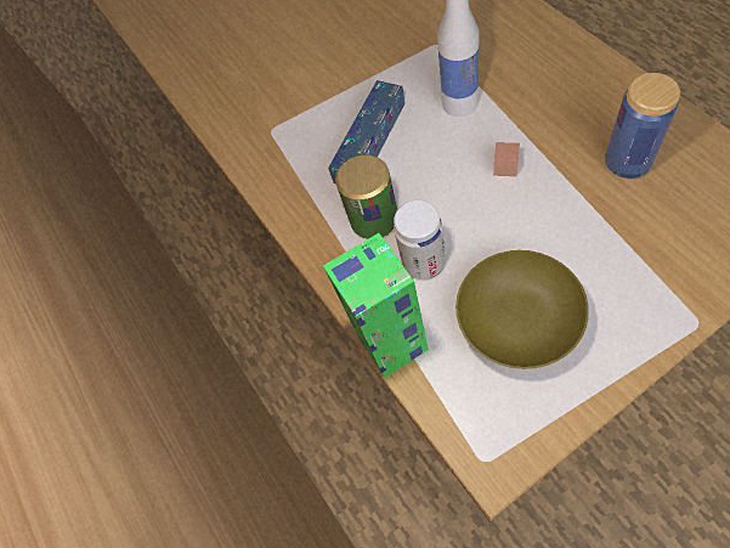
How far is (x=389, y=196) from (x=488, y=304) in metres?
0.201

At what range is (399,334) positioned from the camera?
0.662 metres

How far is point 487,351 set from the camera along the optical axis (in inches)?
28.19

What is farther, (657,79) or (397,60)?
(397,60)

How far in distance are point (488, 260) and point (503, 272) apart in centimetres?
3.0

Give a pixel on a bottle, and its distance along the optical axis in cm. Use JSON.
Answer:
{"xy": [458, 46], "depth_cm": 81.1}

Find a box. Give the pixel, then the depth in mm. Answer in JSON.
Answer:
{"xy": [379, 303], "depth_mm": 575}

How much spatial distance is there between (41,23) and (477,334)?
8.169 ft

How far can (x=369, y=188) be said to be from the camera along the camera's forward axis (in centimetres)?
75.7

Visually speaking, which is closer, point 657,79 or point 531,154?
point 657,79

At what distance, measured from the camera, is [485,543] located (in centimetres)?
125.5

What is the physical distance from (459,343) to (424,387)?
0.076m

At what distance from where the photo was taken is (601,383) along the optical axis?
693mm

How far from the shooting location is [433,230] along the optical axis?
707 mm

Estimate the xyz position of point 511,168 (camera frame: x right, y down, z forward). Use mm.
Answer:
(220, -157, 843)

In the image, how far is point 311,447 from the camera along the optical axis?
1430mm

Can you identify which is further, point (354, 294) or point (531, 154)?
point (531, 154)

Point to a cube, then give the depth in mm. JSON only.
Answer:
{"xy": [505, 159], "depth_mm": 834}

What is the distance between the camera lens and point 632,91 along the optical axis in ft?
2.350

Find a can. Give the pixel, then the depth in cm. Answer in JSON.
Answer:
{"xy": [367, 196], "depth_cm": 75.5}

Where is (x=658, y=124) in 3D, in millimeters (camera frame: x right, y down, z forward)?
(380, -193, 718)
